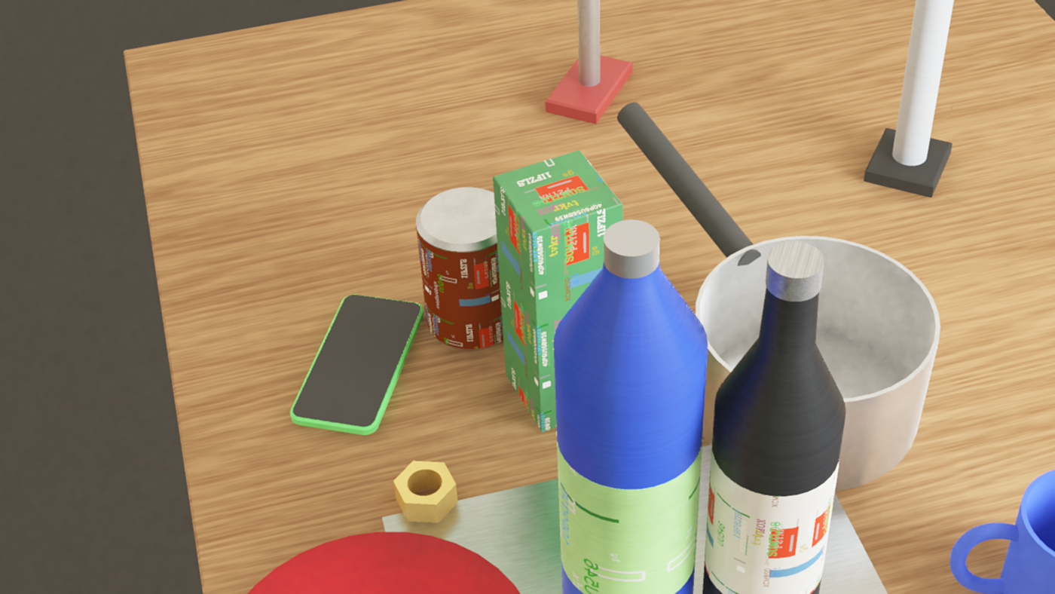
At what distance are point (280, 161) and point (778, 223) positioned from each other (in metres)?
0.448

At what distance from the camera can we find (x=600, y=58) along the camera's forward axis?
1.481 m

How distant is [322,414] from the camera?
1.164 metres

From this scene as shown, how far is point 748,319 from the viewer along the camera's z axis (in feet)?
3.938

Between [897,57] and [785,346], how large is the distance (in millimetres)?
714

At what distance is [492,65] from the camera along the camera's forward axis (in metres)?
1.506

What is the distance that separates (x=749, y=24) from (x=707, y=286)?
1.627 ft

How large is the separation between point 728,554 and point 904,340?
279mm

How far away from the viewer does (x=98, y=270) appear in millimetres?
2511

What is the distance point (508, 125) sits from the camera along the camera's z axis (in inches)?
56.45

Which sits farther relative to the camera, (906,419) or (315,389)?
(315,389)

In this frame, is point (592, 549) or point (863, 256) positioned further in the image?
point (863, 256)

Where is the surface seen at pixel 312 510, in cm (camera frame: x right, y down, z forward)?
(-15.3, 15.2, 110.8)

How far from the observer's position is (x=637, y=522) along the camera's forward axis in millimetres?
931

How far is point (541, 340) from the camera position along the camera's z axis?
109.0cm

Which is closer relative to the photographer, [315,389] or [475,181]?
[315,389]

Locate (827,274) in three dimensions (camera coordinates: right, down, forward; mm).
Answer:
(226, -17, 1177)
